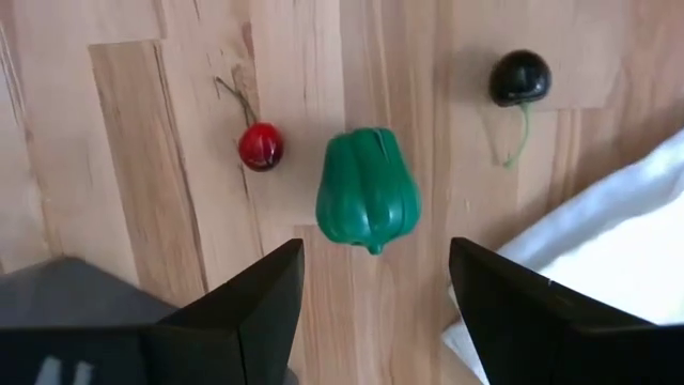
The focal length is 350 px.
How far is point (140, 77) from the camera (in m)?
0.18
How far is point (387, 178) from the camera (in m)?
0.14
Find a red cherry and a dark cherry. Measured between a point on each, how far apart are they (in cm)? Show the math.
Red cherry: pixel (260, 147), depth ~ 16.7 cm
Dark cherry: pixel (519, 78), depth ~ 15.0 cm
Difference in the image plane ~ 12.0 cm
Depth difference = 16.7 - 15.0 = 1.7 cm
Distance = sqrt(difference in the image plane**2 + depth difference**2) = sqrt(12.0**2 + 1.7**2) = 12.1 cm
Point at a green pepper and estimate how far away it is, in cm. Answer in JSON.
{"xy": [367, 201], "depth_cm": 14.3}
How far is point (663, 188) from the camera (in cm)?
15.9
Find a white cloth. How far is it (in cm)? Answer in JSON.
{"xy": [599, 246], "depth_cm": 16.7}
